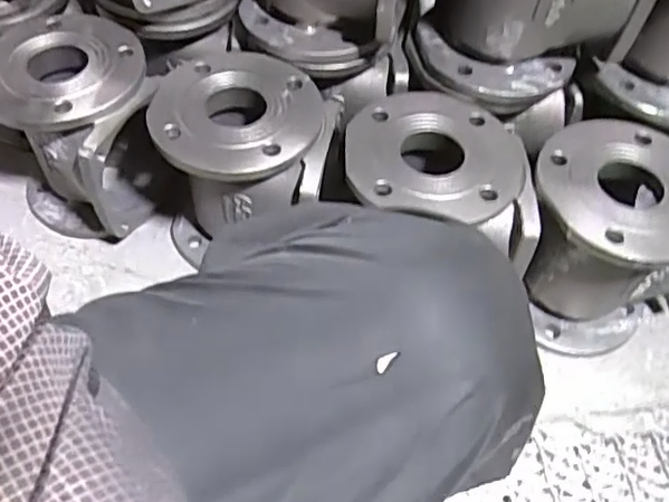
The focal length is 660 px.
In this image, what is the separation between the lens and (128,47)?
2.336 feet

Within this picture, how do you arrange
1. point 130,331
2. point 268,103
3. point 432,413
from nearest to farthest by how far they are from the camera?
point 432,413 < point 130,331 < point 268,103

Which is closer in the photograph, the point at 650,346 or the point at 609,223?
the point at 609,223

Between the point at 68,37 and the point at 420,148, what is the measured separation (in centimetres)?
39.8

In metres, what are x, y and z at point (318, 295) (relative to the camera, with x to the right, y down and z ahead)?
(-0.006, 0.017, 0.256)

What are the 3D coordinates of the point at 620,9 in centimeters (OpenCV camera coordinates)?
(27.3, -23.0, 62.9)

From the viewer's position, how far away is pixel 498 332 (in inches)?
10.12

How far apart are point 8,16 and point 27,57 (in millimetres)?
45

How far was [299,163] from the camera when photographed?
25.66 inches

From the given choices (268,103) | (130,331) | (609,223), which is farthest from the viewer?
(268,103)

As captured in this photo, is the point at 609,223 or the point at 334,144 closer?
the point at 609,223

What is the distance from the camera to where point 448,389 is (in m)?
0.245

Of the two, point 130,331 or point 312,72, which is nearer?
point 130,331

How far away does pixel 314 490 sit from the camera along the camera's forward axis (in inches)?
9.73

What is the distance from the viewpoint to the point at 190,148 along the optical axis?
65.4 centimetres

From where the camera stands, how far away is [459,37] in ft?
2.262

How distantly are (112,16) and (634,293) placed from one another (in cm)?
65.4

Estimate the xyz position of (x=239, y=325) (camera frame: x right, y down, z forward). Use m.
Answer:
(-0.037, 0.029, 0.258)

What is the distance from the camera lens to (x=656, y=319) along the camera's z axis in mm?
762

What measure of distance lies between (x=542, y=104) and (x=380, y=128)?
20.6cm

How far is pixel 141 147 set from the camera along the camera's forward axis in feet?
2.871

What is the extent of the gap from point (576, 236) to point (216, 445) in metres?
0.458

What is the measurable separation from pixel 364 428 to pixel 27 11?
0.666 meters
